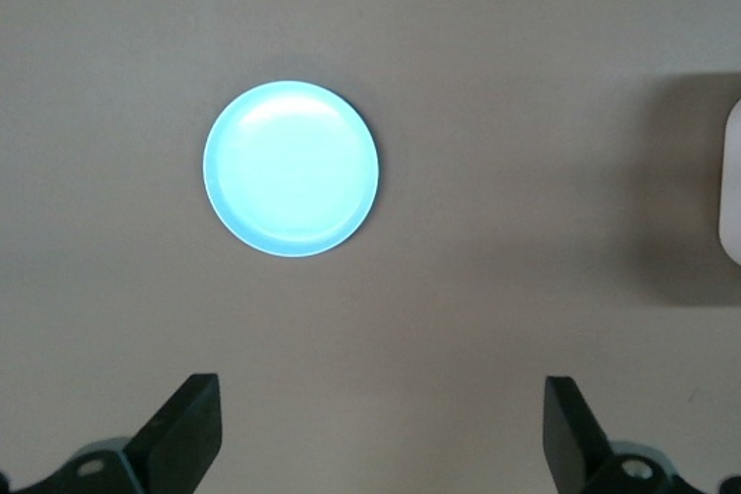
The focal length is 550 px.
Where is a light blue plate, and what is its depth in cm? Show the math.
Location: (290, 156)
Opposite edges: (203, 168), (378, 168)
Size in pixels = 378 - 203 = 175 px
True size ≈ 18.4 cm
Depth = focal length × true size / size in pixels = 550 × 18.4 / 175 = 57.8 cm
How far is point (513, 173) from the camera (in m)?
0.594
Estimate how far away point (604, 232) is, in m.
0.603
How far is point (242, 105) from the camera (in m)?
0.572
